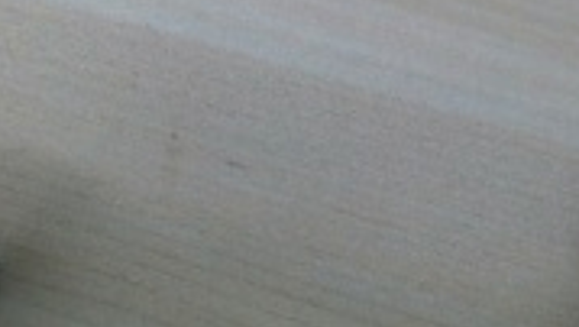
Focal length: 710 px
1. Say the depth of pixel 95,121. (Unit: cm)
10.6 centimeters
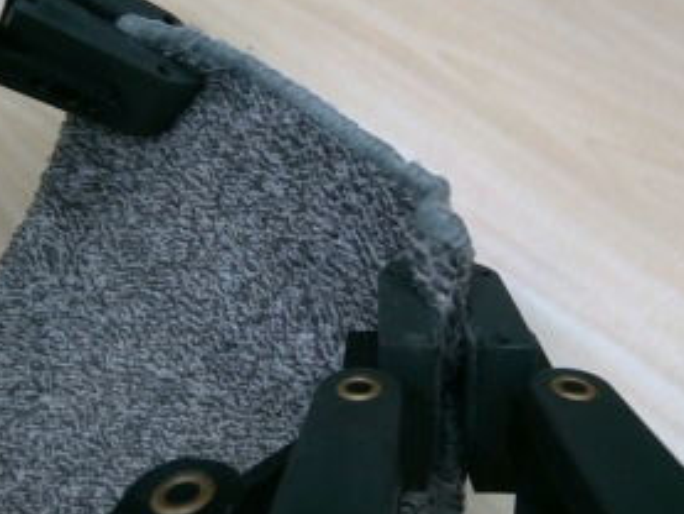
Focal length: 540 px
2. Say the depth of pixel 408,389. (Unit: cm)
7.3 centimeters
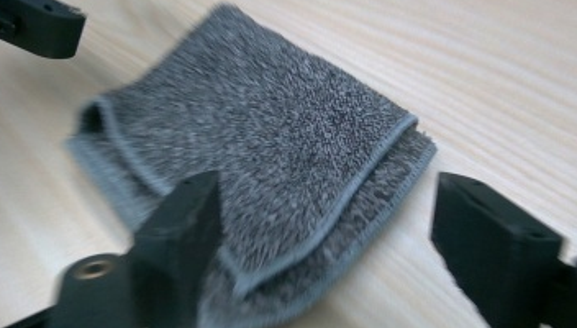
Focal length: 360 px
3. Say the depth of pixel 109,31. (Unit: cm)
26.5 centimeters
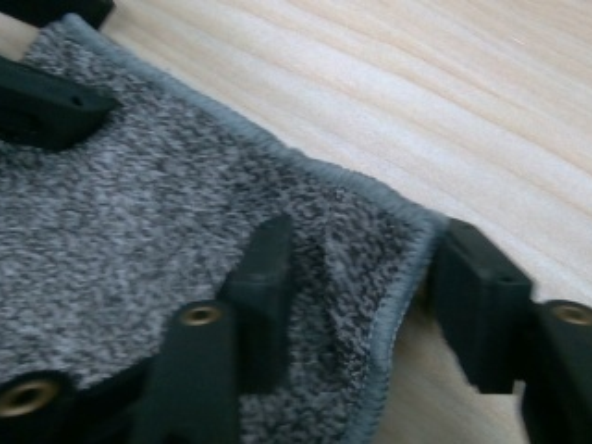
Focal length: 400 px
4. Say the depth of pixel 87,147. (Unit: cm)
10.9 centimeters
